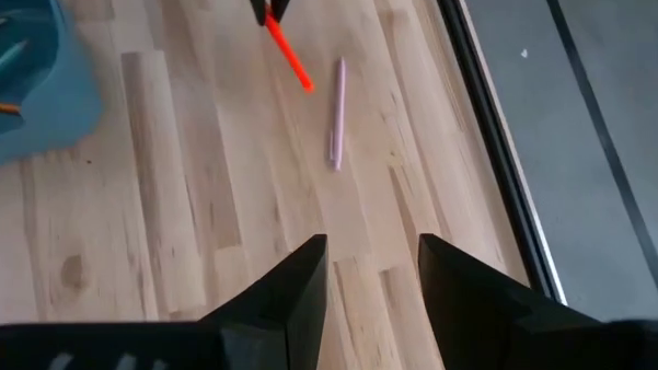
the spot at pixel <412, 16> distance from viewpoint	489 millimetres.
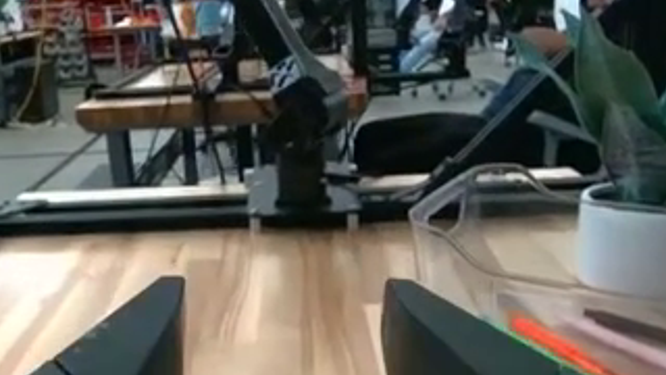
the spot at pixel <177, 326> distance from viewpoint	89 millimetres.
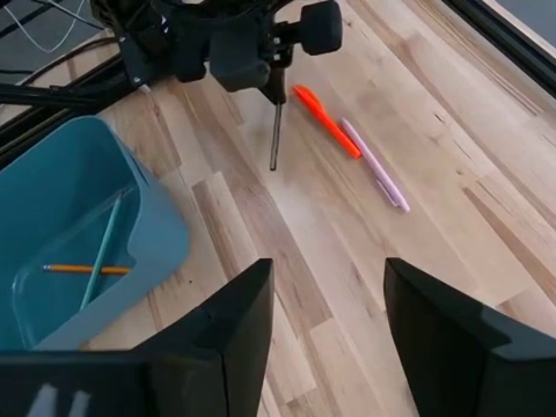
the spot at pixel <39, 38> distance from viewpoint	2348 millimetres.
